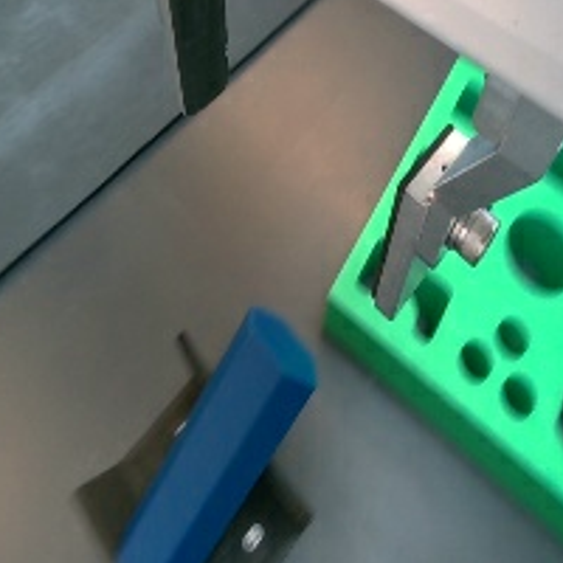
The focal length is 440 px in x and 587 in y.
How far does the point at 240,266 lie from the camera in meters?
0.386

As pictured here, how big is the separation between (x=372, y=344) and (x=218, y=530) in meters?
0.146

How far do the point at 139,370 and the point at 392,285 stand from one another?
0.277 metres

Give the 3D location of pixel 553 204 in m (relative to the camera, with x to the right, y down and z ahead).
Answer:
(0.217, -0.047, 0.354)

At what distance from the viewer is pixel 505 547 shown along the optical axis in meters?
0.319

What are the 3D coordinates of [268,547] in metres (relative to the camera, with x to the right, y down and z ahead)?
(-0.009, 0.139, 0.309)

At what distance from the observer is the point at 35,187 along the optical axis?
0.376m

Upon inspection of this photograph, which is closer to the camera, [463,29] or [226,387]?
[463,29]

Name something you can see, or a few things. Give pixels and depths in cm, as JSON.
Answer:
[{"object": "bar", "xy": [218, 454], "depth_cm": 24.0}]

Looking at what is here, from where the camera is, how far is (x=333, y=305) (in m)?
0.330

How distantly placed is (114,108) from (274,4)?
0.639 ft

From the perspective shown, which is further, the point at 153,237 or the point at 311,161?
the point at 311,161

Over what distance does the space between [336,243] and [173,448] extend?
201 millimetres

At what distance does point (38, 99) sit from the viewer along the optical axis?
36.9 centimetres

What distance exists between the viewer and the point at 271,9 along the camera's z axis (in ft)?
1.534

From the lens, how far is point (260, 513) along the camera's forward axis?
31.6cm

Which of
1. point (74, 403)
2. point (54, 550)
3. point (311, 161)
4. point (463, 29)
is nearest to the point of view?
point (463, 29)

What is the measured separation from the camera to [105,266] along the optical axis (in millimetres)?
383
